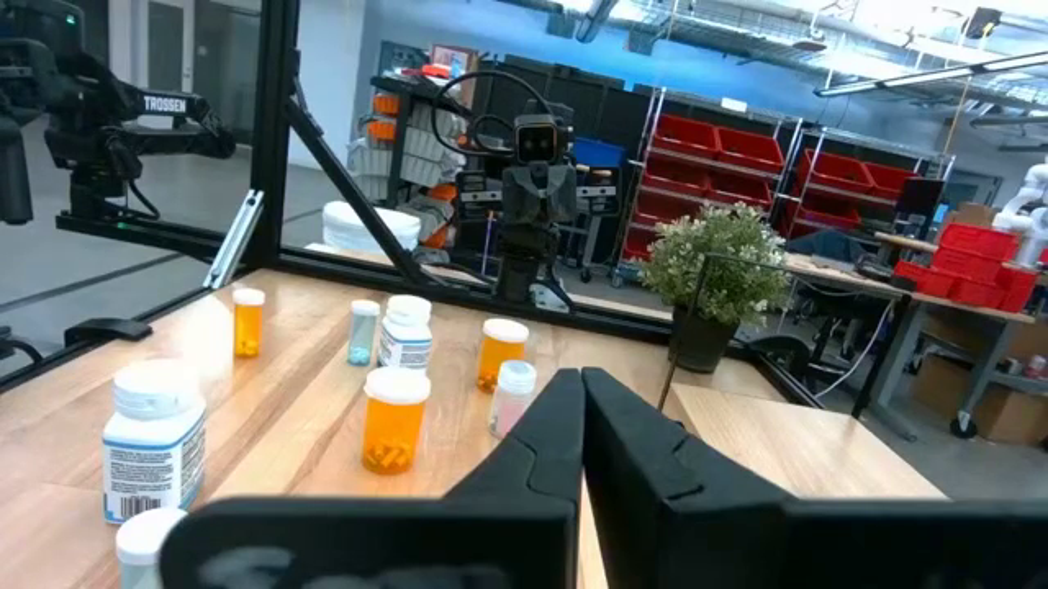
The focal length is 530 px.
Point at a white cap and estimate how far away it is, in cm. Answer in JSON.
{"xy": [395, 385], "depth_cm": 37.2}
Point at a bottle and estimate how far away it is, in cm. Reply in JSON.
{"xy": [154, 426], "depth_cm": 28.1}
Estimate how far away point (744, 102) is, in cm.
472.0
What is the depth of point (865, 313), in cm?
298.2
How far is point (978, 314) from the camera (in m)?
2.727
